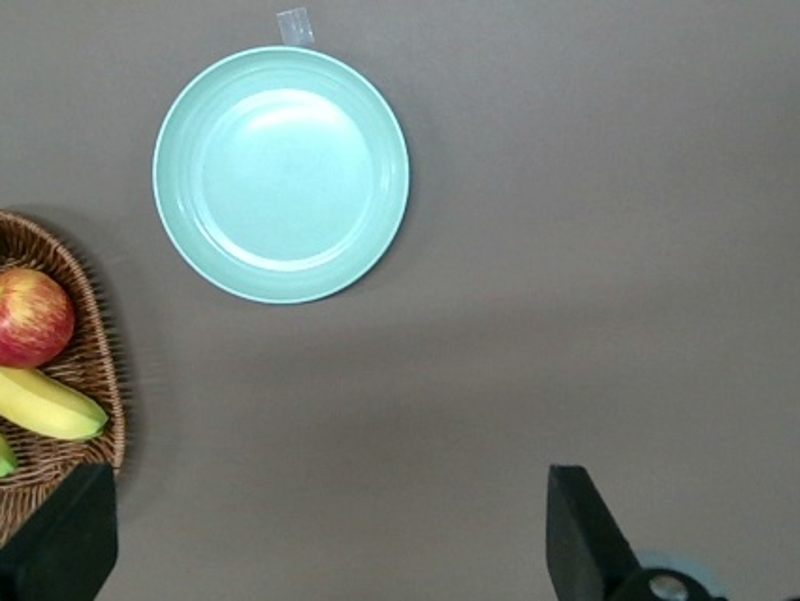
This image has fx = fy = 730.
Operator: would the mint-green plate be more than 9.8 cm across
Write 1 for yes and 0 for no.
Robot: 1
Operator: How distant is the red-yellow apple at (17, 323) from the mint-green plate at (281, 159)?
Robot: Measured in 3D, the distance from the mint-green plate at (281, 159) to the red-yellow apple at (17, 323) is 22.8 cm.
